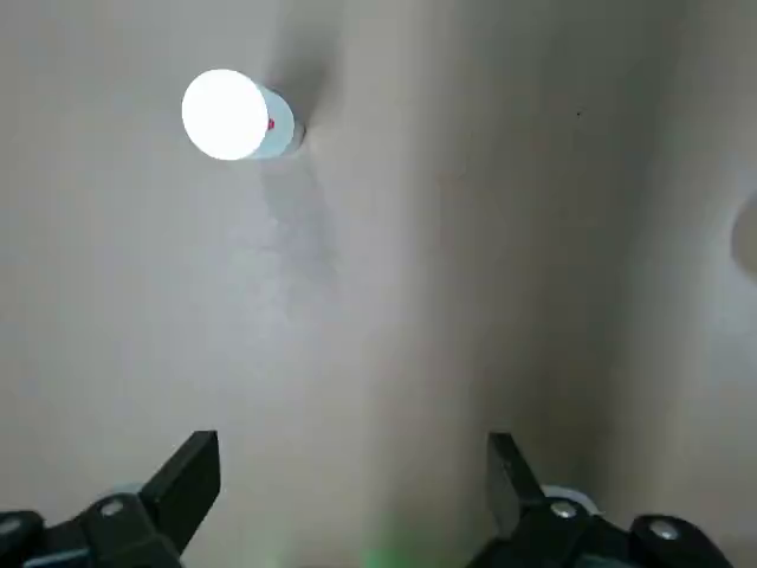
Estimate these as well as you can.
lateral delta fingertips to the pot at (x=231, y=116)
Report lengths in inches. Just the number. Positive means left.
+3.8

Tell me whether the jaws would still fall short of the pot once pushed 20 inches along their axis. Write 1 for yes and 0 for no.
0

